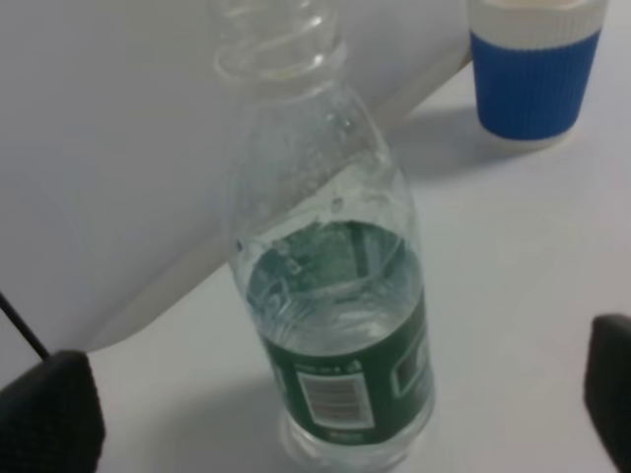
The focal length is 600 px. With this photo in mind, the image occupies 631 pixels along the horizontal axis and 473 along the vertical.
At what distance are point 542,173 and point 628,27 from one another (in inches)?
8.35

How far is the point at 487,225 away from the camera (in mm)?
340

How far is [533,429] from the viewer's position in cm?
24.8

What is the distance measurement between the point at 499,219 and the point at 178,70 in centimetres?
19.5

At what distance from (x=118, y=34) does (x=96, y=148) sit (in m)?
0.058

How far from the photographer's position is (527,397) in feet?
0.849

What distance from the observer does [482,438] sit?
24.8cm

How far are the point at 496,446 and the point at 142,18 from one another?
25.3 centimetres

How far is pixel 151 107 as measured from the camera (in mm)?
320

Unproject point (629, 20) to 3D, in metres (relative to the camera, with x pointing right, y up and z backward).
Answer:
(0.259, 0.175, -0.497)

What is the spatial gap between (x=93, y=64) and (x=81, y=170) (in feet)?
0.177

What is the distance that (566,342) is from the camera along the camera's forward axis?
0.903 ft

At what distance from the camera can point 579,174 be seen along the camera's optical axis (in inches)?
14.19

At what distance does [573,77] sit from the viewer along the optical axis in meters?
0.353

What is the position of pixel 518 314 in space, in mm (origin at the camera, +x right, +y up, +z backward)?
(98, -40, -292)

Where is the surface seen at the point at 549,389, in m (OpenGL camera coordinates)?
(0.101, -0.067, -0.260)

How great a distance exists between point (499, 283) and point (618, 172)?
0.114 meters

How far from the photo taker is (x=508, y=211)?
1.137 ft
